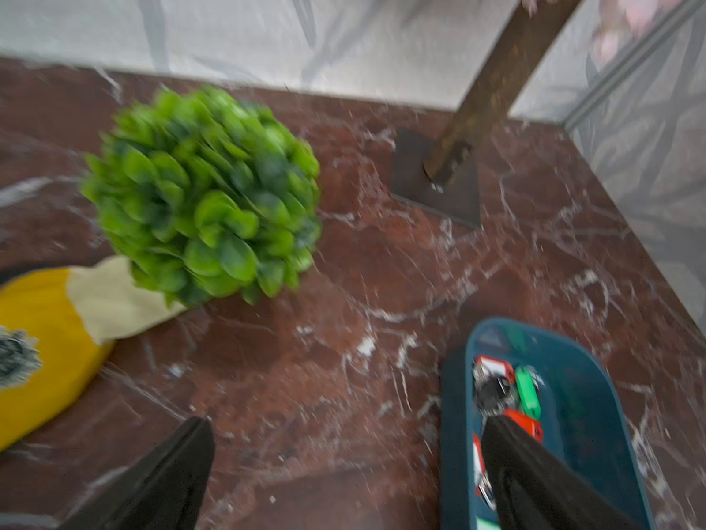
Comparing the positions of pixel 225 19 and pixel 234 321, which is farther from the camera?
pixel 225 19

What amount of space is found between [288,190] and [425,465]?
255 mm

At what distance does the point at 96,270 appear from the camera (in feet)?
0.77

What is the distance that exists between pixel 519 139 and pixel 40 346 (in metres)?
0.71

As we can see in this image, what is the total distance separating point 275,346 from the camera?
10.93 inches

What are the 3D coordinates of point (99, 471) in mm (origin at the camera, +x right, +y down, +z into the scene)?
(-178, 136, 205)

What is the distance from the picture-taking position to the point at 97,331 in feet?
0.73

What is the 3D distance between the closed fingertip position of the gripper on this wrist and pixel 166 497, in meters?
0.05

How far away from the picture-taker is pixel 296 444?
0.815 ft

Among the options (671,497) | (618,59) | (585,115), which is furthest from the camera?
(585,115)

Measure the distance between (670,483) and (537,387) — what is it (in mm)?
179

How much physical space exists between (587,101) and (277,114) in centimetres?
65.9

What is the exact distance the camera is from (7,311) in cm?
20.4

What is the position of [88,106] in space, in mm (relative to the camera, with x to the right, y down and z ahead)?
(-300, -168, 328)

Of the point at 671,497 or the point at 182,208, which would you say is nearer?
the point at 182,208

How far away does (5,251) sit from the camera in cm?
24.5

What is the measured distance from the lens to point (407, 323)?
1.093 ft

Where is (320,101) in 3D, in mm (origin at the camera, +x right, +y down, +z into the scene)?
(-50, -232, 450)

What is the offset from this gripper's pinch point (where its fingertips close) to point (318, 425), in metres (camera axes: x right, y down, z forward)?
(-0.028, 0.081, 0.164)

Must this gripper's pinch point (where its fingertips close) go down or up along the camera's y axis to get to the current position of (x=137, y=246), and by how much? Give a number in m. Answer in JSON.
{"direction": "up", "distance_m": 0.060}

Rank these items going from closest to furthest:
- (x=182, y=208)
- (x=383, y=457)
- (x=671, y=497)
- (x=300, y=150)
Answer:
1. (x=182, y=208)
2. (x=300, y=150)
3. (x=383, y=457)
4. (x=671, y=497)

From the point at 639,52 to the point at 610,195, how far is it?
0.25 m

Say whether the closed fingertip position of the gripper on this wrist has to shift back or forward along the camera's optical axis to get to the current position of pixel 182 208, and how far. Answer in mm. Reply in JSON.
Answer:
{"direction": "forward", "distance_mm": 66}

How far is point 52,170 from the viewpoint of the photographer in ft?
0.94

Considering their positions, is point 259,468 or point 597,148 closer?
point 259,468

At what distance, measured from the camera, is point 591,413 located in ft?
1.01

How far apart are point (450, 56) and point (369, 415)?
533 millimetres
